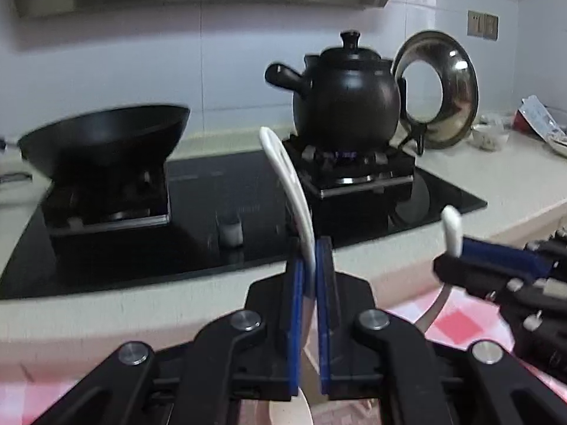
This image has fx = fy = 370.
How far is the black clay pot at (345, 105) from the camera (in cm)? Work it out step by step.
Actual span: about 20.2 cm
Opposite edges: (294, 120), (393, 76)
Span in the image = sqrt((393 - 294)^2 + (120 - 76)^2) = 108 px
Distance from the camera = focal length * actual span / span in the image = 370 * 20.2 / 108 = 69.2 cm
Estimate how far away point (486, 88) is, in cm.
126.4
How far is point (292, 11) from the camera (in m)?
0.89
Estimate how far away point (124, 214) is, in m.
0.52
